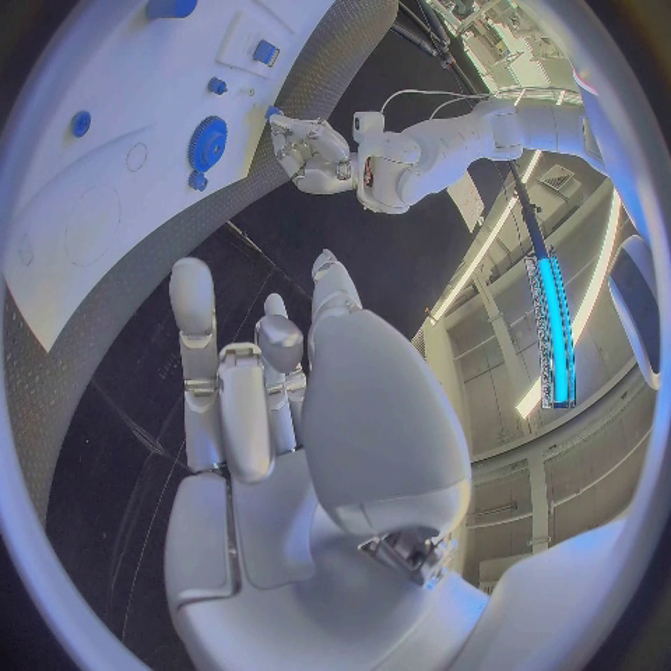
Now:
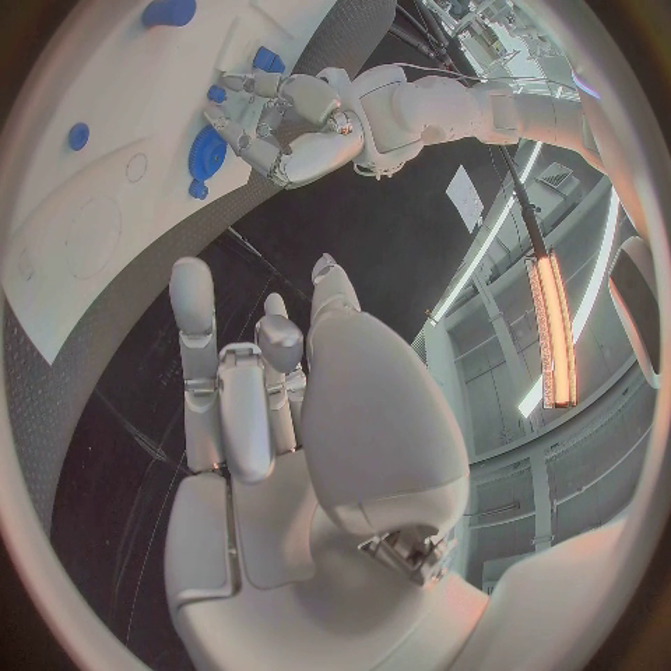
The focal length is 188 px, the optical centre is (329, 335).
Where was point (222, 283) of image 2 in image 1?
[222, 277]
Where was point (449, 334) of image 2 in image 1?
[448, 334]
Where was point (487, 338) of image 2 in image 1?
[486, 339]
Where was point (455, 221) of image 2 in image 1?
[455, 220]
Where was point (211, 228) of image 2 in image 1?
[211, 221]
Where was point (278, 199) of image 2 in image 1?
[278, 193]
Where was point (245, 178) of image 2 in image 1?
[245, 171]
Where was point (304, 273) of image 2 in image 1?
[303, 269]
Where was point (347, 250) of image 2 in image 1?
[347, 247]
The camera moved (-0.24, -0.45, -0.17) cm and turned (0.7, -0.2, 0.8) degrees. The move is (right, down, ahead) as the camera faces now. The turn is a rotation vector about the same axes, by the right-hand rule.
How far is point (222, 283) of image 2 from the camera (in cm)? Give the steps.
In image 1: (222, 277)
Lens distortion: too large to triangulate
Depth ≈ 75.9 cm
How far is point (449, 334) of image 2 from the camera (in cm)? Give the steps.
In image 1: (448, 334)
Lens distortion: too large to triangulate
Depth ≈ 288.9 cm
